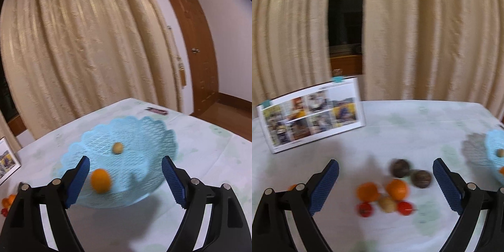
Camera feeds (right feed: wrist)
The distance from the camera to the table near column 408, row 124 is 37.6cm.
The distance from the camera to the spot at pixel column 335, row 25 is 58.4cm.
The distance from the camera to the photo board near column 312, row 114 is 30.0cm.
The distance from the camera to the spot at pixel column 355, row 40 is 65.2cm.
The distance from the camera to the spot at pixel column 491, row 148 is 25.3cm.
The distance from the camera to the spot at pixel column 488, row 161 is 23.7cm.
